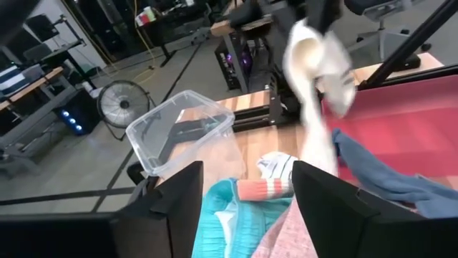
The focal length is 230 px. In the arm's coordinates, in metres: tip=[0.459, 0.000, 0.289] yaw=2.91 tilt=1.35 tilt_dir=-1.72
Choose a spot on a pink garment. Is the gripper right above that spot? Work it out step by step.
Pink garment: at (285, 243)
Going straight down, the gripper lands: below the image
Offset right in the image ≈ -0.013 m
Offset up in the image ≈ 0.074 m
Image right, in the arm's axes = (cos(yaw), sin(yaw)) = (cos(2.91), sin(2.91)) = (-0.973, 0.230)
Image up, in the arm's axes = (-sin(yaw), cos(yaw)) = (-0.230, -0.973)
Move = offset right * image right + offset up * image up = -0.013 * (-0.973, 0.230) + 0.074 * (-0.230, -0.973) = (-0.004, -0.075) m
Goal = tip + move = (0.459, 0.000) + (-0.004, -0.075) = (0.455, -0.075) m
Distance to move = sqrt((-0.004)^2 + (-0.075)^2) = 0.075 m
Lined up (within 0.02 m)? 0.075 >= 0.02, so no
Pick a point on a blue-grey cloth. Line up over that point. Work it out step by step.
Blue-grey cloth: at (399, 187)
Going straight down, the gripper lands: below the image
Offset right in the image ≈ 0.154 m
Offset up in the image ≈ 0.143 m
Image right, in the arm's axes = (cos(yaw), sin(yaw)) = (cos(2.91), sin(2.91)) = (-0.973, 0.230)
Image up, in the arm's axes = (-sin(yaw), cos(yaw)) = (-0.230, -0.973)
Move = offset right * image right + offset up * image up = 0.154 * (-0.973, 0.230) + 0.143 * (-0.230, -0.973) = (-0.183, -0.104) m
Goal = tip + move = (0.459, 0.000) + (-0.183, -0.104) = (0.276, -0.104) m
Distance to move = sqrt((-0.183)^2 + (-0.104)^2) = 0.210 m
Lined up before the move (within 0.02 m)? 0.210 >= 0.02, so no
